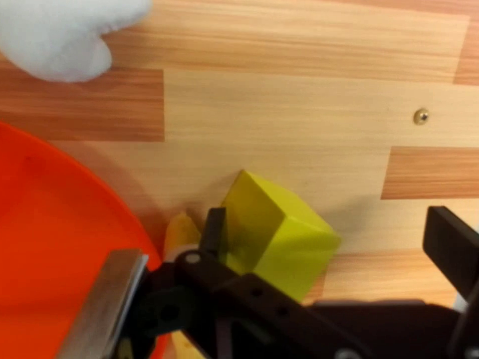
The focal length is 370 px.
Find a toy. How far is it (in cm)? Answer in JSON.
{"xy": [290, 239], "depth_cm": 13.9}
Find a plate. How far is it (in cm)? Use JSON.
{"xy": [31, 209], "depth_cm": 16.1}
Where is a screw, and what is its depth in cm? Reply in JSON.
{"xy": [420, 116], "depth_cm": 18.2}
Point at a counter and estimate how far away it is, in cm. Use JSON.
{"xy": [275, 109], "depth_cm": 16.7}
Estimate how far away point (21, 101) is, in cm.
14.6
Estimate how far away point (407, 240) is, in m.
0.211
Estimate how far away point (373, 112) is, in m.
0.177
